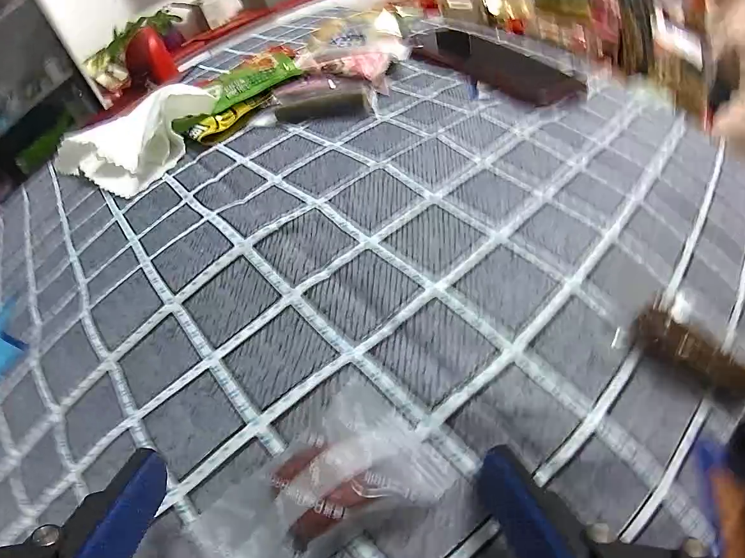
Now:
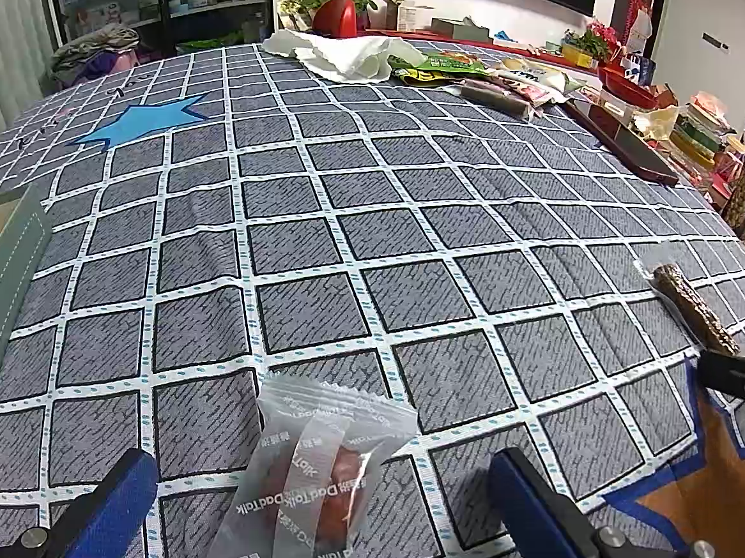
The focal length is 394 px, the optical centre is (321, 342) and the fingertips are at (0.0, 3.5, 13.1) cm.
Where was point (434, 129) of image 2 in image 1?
[253, 230]
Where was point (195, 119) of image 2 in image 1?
[14, 353]
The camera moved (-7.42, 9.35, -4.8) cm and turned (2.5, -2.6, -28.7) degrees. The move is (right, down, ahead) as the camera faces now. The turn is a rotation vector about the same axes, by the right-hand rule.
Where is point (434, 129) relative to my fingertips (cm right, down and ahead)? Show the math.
In image 1: (253, 230)
Lens distortion: too large to triangulate
Depth: about 23.5 cm
Right of the camera: about 7.8 cm
Down from the camera: about -14.7 cm
From the fingertips = (right, down, depth) - fingertips = (7.8, -14.7, 23.5) - (0.0, 3.5, 13.1) = (7.8, -18.2, 10.4) cm
If I closed now, would that point be between the fingertips? no
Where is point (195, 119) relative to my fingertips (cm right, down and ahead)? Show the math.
In image 1: (14, 353)
Lens distortion: too large to triangulate
Depth: about 25.8 cm
Right of the camera: about -9.7 cm
Down from the camera: about -17.2 cm
From the fingertips = (right, down, depth) - fingertips = (-9.7, -17.2, 25.8) - (0.0, 3.5, 13.1) = (-9.7, -20.7, 12.7) cm
If I closed now, would that point be between the fingertips? no
